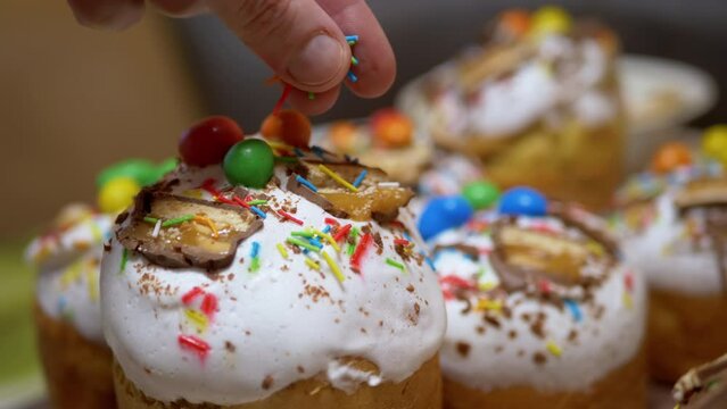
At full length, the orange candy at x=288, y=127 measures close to 0.010 m.
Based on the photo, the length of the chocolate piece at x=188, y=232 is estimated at 0.028 m.
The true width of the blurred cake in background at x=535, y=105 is 0.069 m.
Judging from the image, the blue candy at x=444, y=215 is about 0.015 m long.
